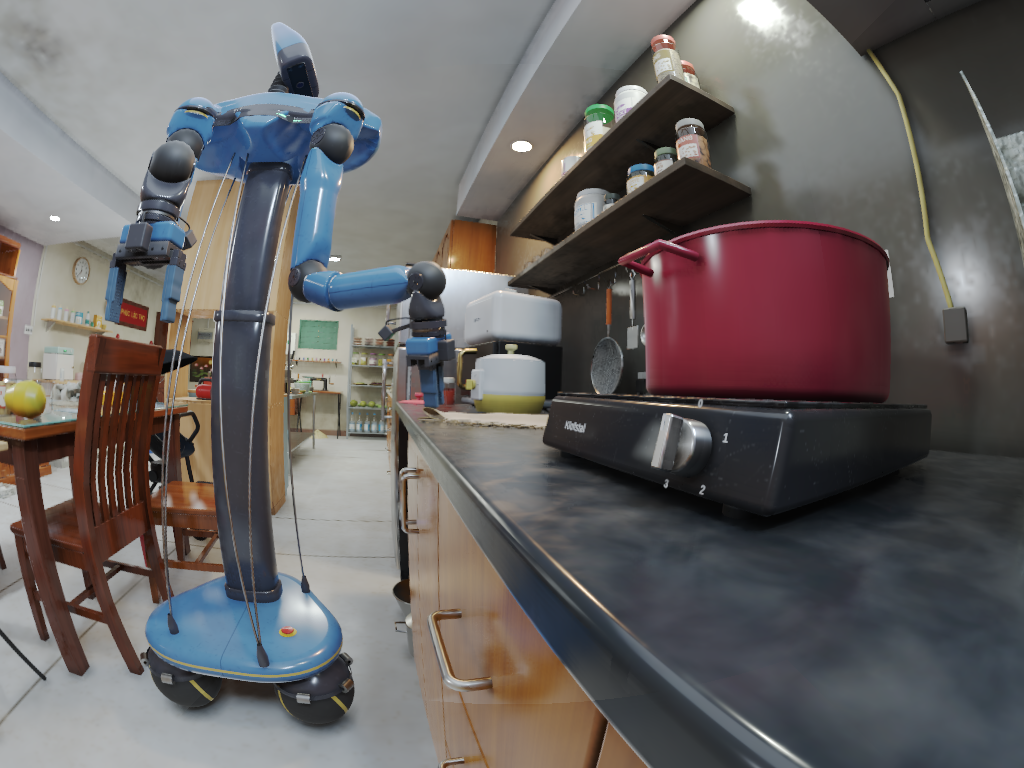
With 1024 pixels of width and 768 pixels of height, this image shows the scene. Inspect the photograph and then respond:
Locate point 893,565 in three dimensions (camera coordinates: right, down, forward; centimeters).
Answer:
(15.4, 7.3, 10.1)

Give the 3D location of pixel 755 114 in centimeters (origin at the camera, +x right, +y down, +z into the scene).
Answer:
(54.1, -59.9, 65.3)

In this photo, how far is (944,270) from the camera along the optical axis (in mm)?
333

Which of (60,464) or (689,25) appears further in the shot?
(60,464)

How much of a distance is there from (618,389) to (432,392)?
2.203 ft

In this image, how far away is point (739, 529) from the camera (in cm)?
17.3

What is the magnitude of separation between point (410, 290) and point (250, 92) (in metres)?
1.793

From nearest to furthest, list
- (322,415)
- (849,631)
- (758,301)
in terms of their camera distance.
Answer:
(849,631), (758,301), (322,415)

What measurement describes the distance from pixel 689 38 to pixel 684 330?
113.2cm

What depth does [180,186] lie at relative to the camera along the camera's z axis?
393 mm

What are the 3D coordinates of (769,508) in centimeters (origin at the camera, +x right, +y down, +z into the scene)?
(12.2, 5.9, 16.1)

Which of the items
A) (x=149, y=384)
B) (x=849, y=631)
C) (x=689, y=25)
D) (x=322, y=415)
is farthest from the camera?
(x=322, y=415)

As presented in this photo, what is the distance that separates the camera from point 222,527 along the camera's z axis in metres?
0.871

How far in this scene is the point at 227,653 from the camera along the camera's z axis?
24.78 inches

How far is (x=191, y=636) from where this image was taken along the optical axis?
63.7cm

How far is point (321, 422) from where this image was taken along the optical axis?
6.367 meters

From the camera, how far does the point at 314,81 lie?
2.789ft

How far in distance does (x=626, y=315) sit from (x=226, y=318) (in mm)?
1136

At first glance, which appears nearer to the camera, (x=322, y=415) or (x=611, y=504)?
(x=611, y=504)

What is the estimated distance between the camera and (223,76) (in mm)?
1170

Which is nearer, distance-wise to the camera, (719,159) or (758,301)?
(758,301)

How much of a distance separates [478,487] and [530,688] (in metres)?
0.133

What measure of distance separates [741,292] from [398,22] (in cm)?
168.2
